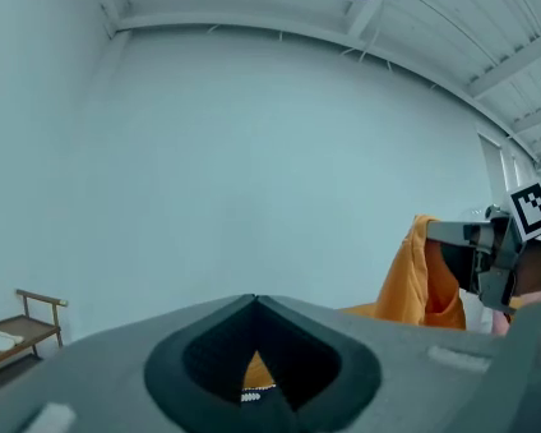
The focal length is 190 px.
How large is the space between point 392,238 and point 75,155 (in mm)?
2122

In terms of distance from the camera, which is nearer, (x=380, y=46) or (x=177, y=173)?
(x=177, y=173)

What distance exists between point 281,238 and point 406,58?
1881mm

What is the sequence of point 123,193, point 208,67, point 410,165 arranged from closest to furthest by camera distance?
point 123,193 → point 208,67 → point 410,165

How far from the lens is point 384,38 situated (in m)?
1.142

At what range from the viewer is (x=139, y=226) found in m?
0.905

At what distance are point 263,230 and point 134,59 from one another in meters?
1.536

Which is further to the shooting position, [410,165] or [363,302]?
[410,165]

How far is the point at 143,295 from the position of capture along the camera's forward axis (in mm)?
888

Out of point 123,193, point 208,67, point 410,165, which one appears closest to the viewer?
point 123,193

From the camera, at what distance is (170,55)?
0.992 meters

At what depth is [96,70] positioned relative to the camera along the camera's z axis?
814 mm

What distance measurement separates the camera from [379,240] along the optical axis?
1.184m

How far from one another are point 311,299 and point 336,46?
1.956 meters

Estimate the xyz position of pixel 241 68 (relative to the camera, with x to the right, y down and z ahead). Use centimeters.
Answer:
(-18.0, -101.1, 108.8)

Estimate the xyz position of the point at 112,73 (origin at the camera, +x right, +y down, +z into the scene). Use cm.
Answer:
(-110.1, -100.1, 88.3)

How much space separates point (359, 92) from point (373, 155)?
1.731 feet

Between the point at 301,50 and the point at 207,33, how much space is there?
0.754 metres

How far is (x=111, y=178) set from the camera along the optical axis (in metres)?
0.877

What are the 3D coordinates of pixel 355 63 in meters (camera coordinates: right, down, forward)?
(0.751, -1.274, 1.289)

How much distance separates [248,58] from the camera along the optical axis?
110.4 centimetres

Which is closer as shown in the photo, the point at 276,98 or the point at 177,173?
the point at 177,173

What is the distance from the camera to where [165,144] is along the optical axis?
0.959 m
